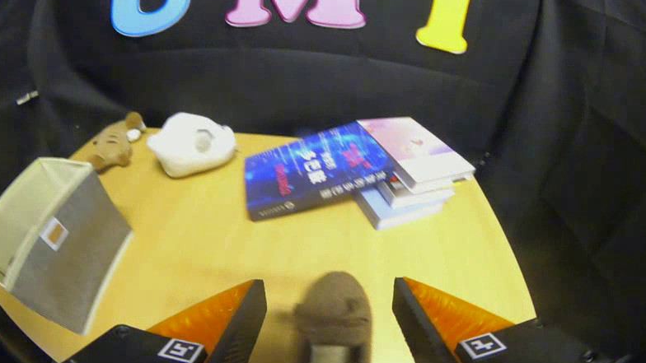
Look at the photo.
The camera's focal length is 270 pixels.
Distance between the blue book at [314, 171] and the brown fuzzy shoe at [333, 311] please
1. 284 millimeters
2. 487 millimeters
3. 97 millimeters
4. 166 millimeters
1

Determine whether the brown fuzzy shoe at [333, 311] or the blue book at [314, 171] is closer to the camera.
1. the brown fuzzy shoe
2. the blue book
1

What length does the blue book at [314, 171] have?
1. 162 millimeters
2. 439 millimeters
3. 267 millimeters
3

